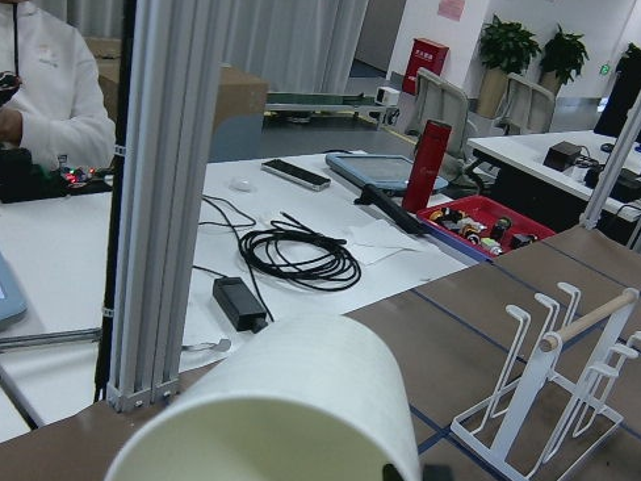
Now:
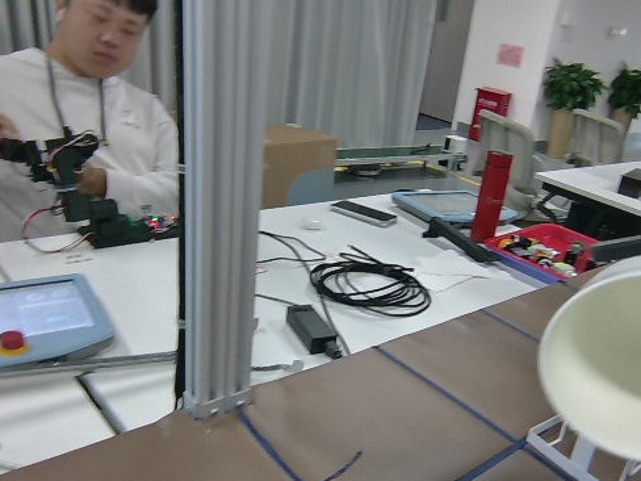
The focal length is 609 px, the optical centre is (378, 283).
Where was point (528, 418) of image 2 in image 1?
[453, 406]
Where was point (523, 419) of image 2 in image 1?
[448, 407]
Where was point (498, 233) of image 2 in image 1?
[430, 203]
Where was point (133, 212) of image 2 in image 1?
[47, 162]
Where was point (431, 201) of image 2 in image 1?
[365, 166]
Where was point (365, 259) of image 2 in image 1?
[297, 228]
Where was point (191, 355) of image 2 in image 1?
[117, 344]
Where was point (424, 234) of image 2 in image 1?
[357, 201]
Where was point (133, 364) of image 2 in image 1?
[47, 343]
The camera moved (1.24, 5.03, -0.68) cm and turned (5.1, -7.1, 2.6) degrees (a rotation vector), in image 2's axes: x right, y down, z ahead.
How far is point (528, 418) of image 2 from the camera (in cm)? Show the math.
Match in image 1: (453, 406)
Lens distortion: small
Corrected for the turn = (453, 406) rotated by (-5.1, 7.1, -2.6) degrees = (541, 462)
Disparity in y = 462 - 418 = 44 px
Pixels from centre = 462 - 283 = 179 px
Depth = (focal length * move down - pixels from centre * move ahead) / disparity = (609 * 5.03 - 179 * (-0.68)) / 44 = (3063.27 - (-121.72)) / 44 = 3184.99 / 44 = 72.4 cm
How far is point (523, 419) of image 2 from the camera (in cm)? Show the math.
Match in image 1: (448, 407)
Lens distortion: small
Corrected for the turn = (448, 407) rotated by (-5.1, 7.1, -2.6) degrees = (536, 463)
Disparity in y = 463 - 419 = 44 px
Pixels from centre = 463 - 283 = 180 px
Depth = (focal length * move down - pixels from centre * move ahead) / disparity = (609 * 5.03 - 180 * (-0.68)) / 44 = (3063.27 - (-122.4)) / 44 = 3185.67 / 44 = 72.4 cm
